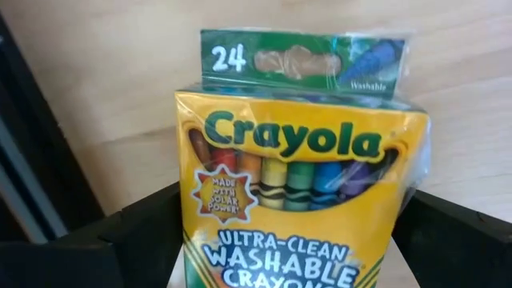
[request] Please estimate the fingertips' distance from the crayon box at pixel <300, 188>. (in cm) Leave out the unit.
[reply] 3.8
